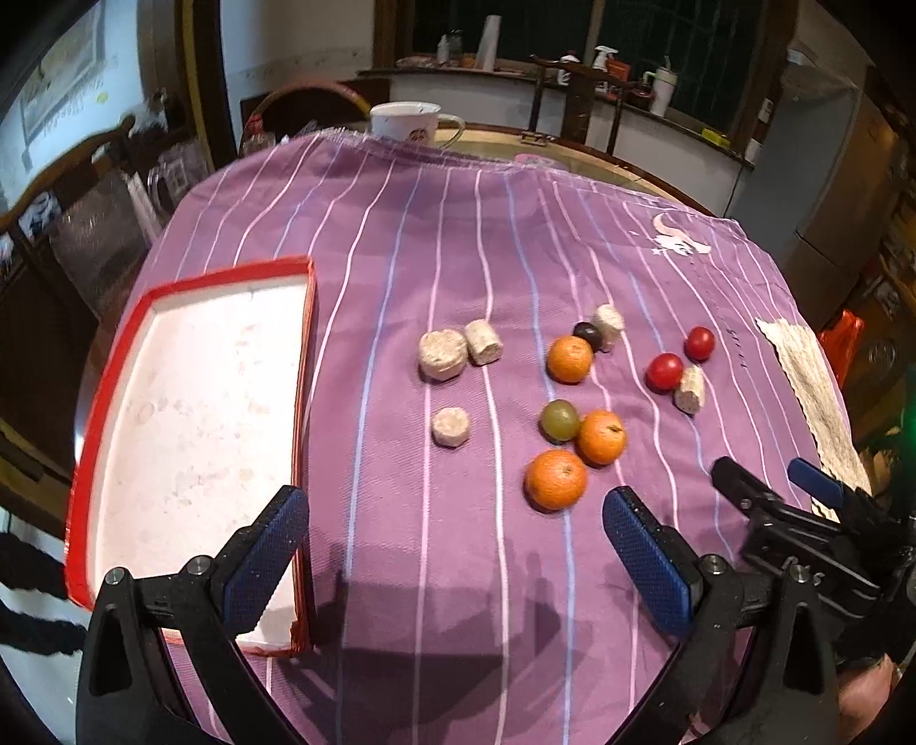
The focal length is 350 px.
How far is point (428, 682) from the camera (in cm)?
14.0
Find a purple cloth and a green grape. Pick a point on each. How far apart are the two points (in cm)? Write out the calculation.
Purple cloth: pixel (401, 573), depth ≈ 17.5 cm
Green grape: pixel (560, 420), depth ≈ 22.0 cm
Offset in the image plane ≈ 12.7 cm
Depth offset = 22.0 - 17.5 = 4.5 cm
Distance = √(offset in the image plane² + depth offset²) = √(12.7² + 4.5²) = 13.5 cm
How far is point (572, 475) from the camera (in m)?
0.19
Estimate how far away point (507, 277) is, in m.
0.31
